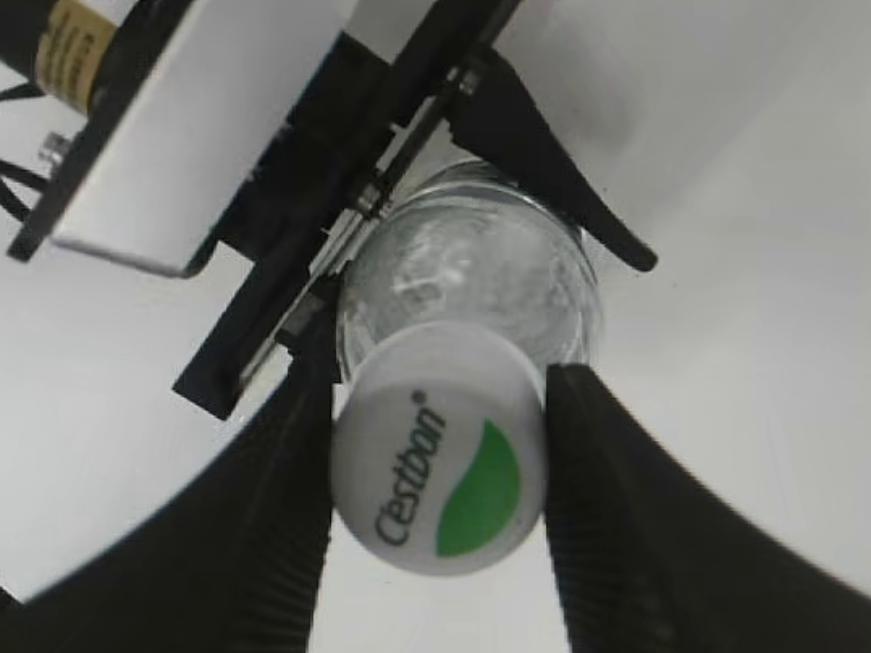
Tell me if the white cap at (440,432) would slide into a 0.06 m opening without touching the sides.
Yep.
